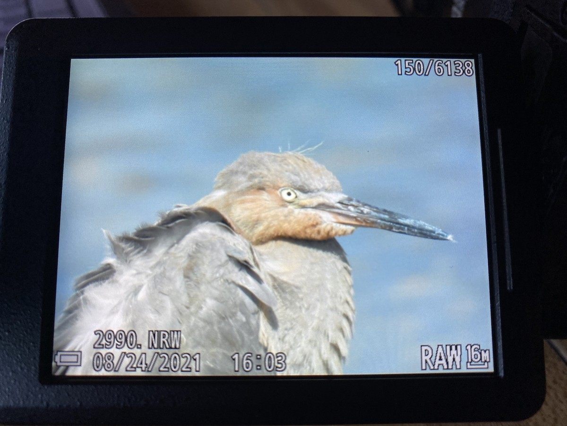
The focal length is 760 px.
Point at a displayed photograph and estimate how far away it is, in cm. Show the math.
Position in the image: (273, 217)
Edge pixels: (62, 220), (484, 217)
Apparent size = sqrt((484 - 62)^2 + (220 - 217)^2) = 422 px
Real size ≈ 6.5 cm
Depth = focal length * real size / apparent size = 760 * 6.5 / 422 = 11.7 cm
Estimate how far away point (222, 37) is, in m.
0.120
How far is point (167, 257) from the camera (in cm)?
11.6
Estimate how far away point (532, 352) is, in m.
0.114
